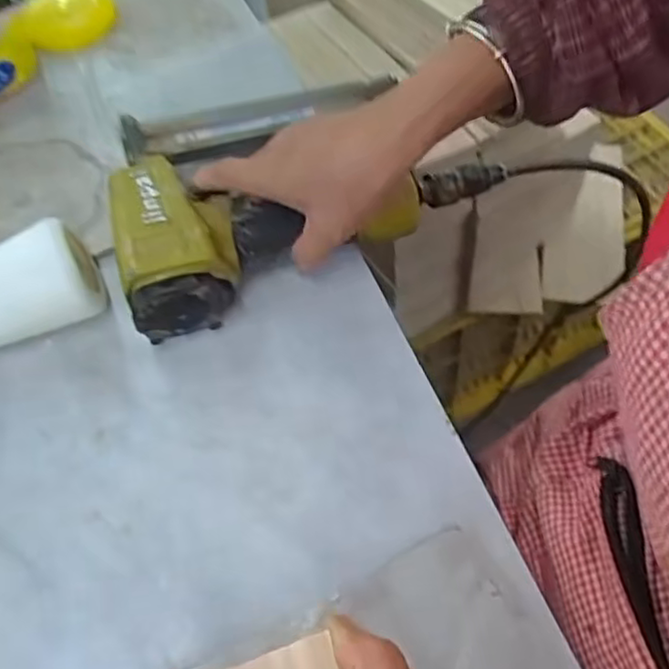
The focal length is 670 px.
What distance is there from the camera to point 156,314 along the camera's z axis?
0.388 meters

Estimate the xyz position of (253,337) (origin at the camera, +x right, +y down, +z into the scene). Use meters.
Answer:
(-0.051, 0.002, 0.422)

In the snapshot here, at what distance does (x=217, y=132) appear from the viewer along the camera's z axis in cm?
46.2

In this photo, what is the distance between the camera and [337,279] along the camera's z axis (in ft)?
1.419

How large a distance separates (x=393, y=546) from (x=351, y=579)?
27 mm

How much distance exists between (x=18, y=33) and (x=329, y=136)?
33.6cm

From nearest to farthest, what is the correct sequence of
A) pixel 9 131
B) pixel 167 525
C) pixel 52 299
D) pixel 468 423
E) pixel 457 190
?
pixel 167 525 < pixel 52 299 < pixel 457 190 < pixel 9 131 < pixel 468 423

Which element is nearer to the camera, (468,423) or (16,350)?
(16,350)

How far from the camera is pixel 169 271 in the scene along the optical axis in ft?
1.256

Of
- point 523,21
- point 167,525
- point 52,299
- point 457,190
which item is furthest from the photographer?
point 457,190

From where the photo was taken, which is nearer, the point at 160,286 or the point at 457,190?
the point at 160,286

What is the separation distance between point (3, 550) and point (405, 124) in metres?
0.319

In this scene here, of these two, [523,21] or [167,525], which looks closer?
[523,21]

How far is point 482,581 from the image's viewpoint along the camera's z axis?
0.334m

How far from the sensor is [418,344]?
34.11 inches

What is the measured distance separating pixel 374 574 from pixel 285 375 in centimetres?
12.7

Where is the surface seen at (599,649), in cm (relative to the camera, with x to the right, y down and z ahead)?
(12.7, 15.0, 32.1)

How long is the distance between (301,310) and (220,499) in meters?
0.127

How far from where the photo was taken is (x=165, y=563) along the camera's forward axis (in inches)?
14.09

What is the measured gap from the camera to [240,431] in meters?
0.393

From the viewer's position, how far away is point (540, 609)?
0.332 m

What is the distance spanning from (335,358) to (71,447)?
16.5 centimetres

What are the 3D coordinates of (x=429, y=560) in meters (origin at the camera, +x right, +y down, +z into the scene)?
(0.048, 0.115, 0.342)
